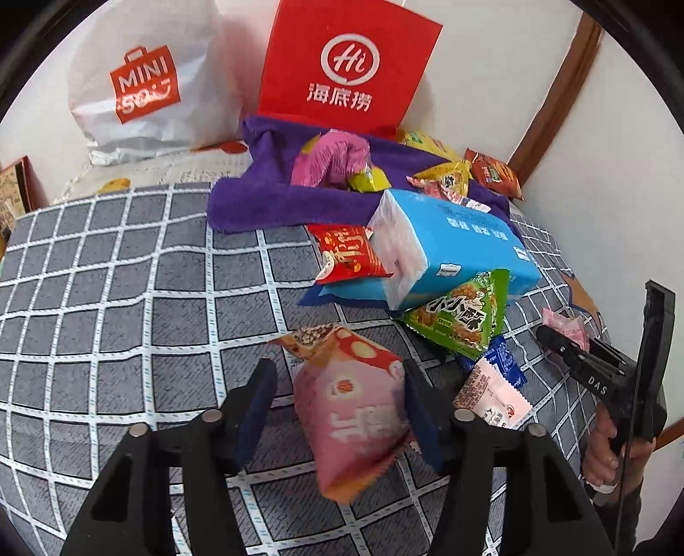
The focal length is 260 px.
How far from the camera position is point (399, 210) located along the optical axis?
18.3 centimetres

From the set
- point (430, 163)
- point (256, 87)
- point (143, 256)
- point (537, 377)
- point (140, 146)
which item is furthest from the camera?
point (430, 163)

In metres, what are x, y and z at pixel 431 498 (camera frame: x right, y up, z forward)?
(0.054, -0.115, 0.110)

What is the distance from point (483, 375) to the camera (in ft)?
0.503

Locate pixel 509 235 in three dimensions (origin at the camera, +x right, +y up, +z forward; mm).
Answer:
(170, 60, 214)

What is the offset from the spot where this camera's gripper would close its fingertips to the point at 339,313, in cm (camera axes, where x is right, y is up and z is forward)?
(0.2, 2.4, 4.8)

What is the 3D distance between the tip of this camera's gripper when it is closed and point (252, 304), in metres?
0.070

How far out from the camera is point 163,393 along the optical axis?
0.368ft

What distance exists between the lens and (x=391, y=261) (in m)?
0.192

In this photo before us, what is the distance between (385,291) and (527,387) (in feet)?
0.512

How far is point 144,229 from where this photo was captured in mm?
171

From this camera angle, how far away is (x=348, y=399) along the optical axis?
96mm

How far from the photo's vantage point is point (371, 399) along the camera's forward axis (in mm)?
96

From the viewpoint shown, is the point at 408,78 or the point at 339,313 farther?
the point at 408,78

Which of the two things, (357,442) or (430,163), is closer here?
(357,442)

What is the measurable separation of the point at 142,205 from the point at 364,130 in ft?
1.079

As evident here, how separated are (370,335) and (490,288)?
92 millimetres

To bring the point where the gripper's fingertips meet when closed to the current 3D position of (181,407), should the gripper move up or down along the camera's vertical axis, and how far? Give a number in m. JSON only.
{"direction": "down", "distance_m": 0.023}

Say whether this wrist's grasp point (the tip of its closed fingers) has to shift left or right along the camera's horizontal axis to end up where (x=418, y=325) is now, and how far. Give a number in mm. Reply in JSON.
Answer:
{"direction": "right", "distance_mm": 56}

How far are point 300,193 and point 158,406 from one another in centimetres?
17.9

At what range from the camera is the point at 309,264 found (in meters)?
0.198

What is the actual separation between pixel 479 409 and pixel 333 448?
10.0 cm

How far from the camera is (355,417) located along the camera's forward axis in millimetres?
92

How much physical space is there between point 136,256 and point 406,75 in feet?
1.361

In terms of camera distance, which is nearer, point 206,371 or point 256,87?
point 206,371

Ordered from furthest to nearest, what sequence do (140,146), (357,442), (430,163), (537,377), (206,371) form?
(430,163) → (140,146) → (537,377) → (206,371) → (357,442)

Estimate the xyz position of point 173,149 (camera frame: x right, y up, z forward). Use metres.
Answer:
(-0.222, 0.200, 0.264)
